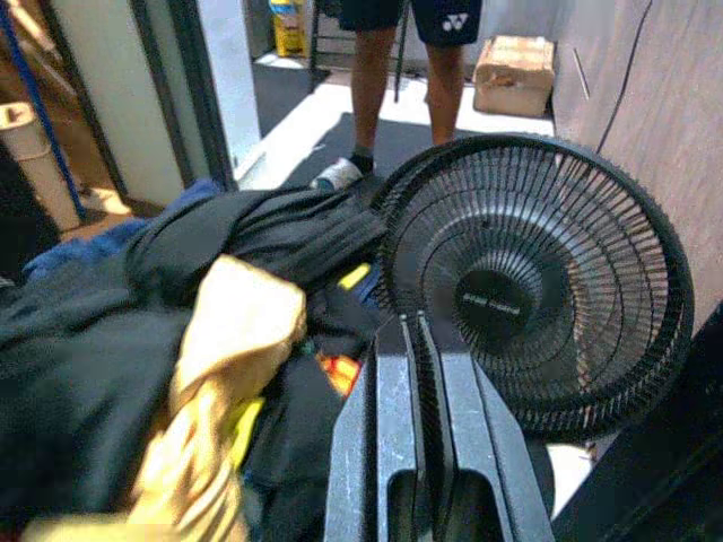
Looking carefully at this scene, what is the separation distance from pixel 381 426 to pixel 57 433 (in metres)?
0.20

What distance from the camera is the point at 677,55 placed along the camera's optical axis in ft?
2.29

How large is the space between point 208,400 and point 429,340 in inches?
7.43

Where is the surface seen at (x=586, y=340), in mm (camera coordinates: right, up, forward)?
(219, -72, 445)

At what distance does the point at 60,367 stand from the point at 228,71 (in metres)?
1.11

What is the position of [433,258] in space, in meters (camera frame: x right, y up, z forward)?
(0.074, 0.009, 0.480)

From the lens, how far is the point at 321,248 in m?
0.35

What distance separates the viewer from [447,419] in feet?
0.25

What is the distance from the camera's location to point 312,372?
0.30 m

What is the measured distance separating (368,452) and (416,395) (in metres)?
0.01

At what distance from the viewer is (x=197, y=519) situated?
22.1 cm

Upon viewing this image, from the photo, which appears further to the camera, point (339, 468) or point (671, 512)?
point (671, 512)

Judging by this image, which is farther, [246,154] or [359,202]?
[246,154]

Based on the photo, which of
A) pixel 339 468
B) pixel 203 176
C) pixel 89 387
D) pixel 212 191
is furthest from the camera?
pixel 203 176

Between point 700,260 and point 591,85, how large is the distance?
79.7 cm

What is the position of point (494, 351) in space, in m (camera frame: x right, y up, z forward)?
(0.139, -0.090, 0.483)

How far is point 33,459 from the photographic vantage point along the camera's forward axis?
0.653ft

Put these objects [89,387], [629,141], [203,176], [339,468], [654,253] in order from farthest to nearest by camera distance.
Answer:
[203,176] > [629,141] > [654,253] > [89,387] > [339,468]

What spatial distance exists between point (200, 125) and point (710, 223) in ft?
3.48

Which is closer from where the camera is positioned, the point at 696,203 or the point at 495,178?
the point at 495,178

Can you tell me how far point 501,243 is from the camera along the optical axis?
44.4 cm

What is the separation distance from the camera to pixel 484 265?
0.45 metres

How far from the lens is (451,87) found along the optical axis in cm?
121.1
